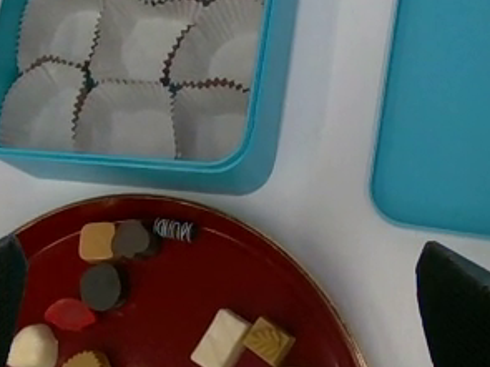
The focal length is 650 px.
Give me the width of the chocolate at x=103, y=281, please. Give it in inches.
1.2 inches
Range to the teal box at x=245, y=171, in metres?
0.365 metres
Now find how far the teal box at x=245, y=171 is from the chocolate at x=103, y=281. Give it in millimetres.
110 millimetres
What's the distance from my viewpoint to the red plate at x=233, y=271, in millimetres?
385 millimetres
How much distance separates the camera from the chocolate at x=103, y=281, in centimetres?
39.1 centimetres
